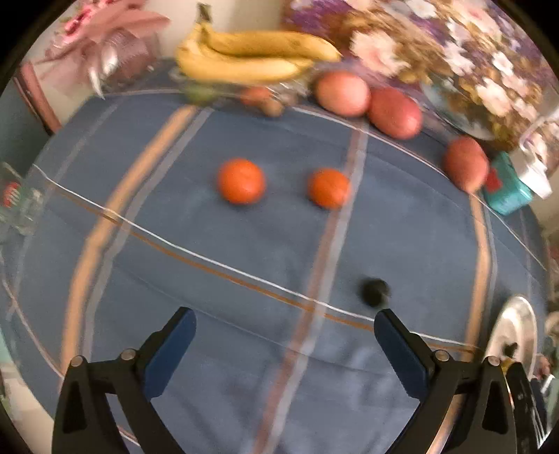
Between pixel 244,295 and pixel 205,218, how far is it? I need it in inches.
3.0 in
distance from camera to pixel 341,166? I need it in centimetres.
21.1 cm
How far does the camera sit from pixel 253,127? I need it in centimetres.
22.2 cm
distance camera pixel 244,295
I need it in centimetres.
16.4 cm
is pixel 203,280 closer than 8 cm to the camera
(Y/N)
N
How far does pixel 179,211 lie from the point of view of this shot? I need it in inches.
7.2 in
